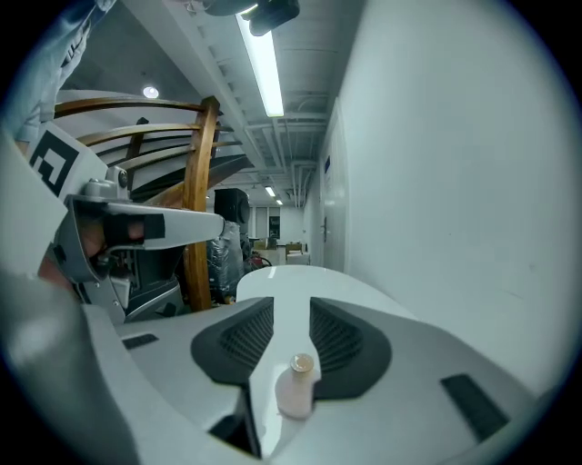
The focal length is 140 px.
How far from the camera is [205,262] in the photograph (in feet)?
2.479

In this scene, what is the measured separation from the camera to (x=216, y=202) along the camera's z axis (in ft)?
4.152

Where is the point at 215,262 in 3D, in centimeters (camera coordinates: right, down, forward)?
(-55.7, 22.6, 91.4)

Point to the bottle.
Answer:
(296,388)

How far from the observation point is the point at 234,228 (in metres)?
1.075

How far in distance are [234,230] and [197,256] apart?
1.349 feet

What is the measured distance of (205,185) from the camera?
2.278 feet

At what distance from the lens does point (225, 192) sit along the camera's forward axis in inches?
49.31

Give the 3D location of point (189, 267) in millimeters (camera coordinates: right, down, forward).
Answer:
(-602, 213, 682)

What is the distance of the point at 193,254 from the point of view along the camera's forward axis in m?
0.675

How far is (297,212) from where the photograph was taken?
7.800 ft

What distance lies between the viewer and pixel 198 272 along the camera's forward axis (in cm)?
69.7
